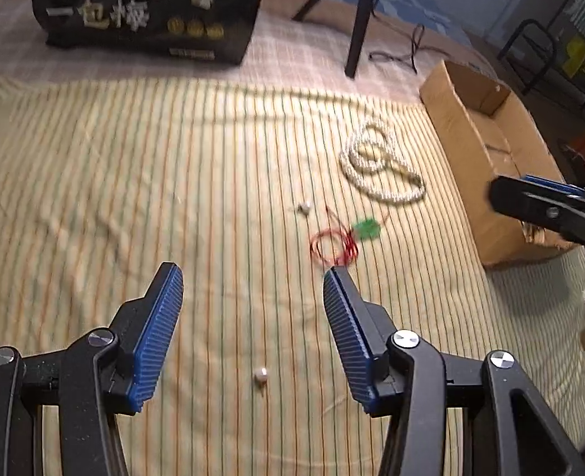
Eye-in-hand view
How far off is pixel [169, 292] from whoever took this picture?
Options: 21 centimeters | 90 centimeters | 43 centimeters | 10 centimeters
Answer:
10 centimeters
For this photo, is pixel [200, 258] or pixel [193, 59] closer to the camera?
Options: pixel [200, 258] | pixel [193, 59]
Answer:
pixel [200, 258]
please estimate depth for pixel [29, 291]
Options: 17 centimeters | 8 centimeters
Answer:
17 centimeters
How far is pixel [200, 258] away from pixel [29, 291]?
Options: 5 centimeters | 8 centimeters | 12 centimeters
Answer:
12 centimeters
